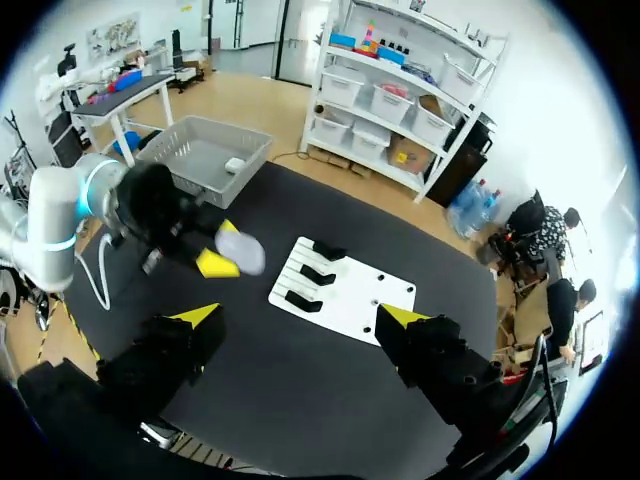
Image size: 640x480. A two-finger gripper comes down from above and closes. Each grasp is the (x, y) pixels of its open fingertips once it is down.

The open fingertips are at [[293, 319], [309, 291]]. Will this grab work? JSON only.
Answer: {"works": true}

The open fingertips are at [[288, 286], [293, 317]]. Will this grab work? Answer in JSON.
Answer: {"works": true}

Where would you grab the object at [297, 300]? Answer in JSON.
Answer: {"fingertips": [[297, 315], [305, 295]]}

